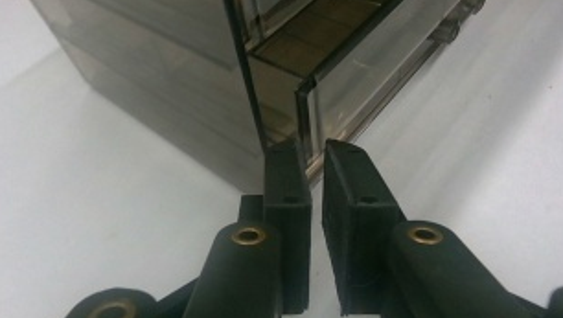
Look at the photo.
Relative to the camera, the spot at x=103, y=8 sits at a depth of 12 cm.
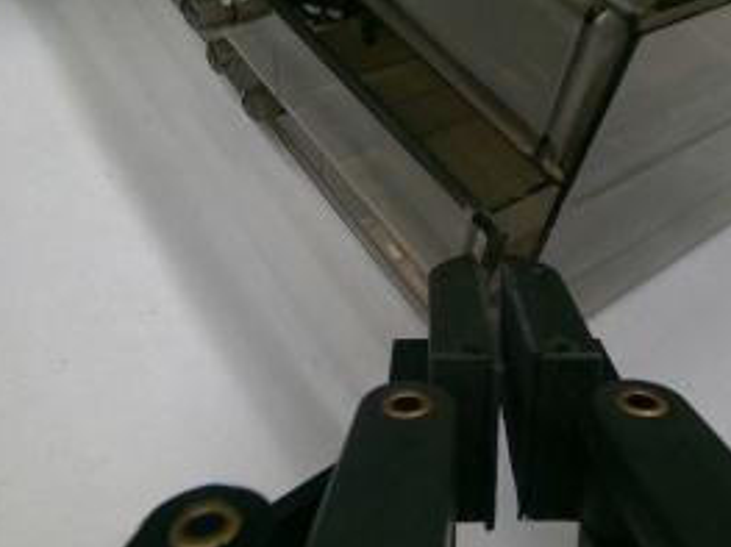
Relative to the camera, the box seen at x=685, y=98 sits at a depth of 9 cm.
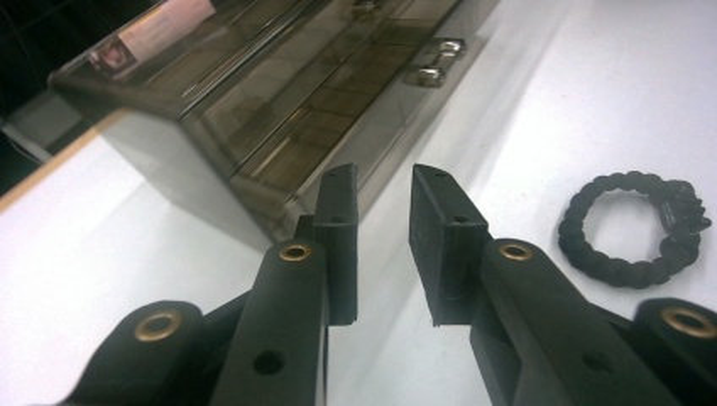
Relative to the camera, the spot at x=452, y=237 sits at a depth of 8 cm.
